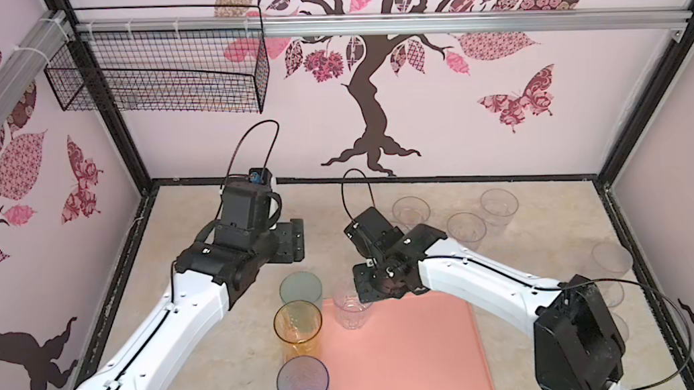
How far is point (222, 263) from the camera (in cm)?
57.5
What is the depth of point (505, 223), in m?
1.09
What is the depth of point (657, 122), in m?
1.10
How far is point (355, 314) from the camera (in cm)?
97.5
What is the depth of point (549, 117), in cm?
116.2
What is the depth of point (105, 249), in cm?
107.6
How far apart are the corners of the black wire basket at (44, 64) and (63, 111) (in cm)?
8.2
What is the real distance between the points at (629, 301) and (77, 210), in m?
1.15
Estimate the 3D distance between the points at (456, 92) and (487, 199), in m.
0.25
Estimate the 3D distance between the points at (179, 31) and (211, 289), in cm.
60.4
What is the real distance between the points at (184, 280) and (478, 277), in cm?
34.6
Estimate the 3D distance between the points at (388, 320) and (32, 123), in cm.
73.4
